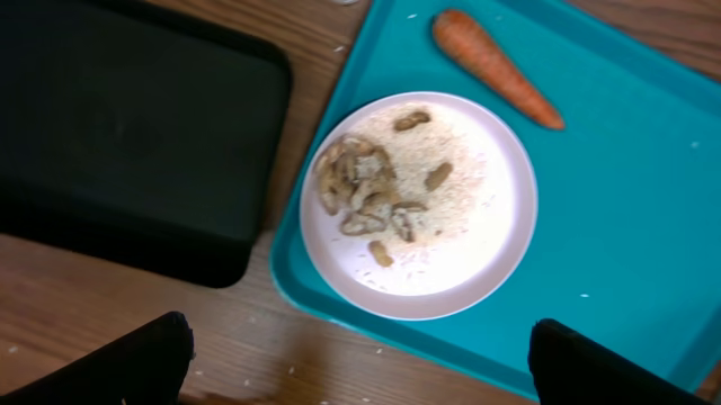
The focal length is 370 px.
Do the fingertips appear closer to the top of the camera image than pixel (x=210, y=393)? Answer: Yes.
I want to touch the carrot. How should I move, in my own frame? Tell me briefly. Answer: That's 7.2cm to the right, 6.3cm up and 20.6cm forward.
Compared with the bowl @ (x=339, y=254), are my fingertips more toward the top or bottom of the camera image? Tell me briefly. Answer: The fingertips are nearer the bottom of the camera image than the bowl @ (x=339, y=254).
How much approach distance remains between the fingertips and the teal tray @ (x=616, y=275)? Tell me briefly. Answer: Roughly 19.4cm ahead of the tips.
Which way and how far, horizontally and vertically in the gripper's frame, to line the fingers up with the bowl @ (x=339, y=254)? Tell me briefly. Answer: Go 1.8cm to the left and 10.3cm down.
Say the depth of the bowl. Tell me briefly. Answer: It's roughly 31.0cm from the lens.
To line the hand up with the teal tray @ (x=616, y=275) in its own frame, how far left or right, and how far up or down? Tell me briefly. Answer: Go 22.9cm to the right and 12.9cm down.
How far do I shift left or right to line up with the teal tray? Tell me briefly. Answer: Looks like 22.9cm to the right.
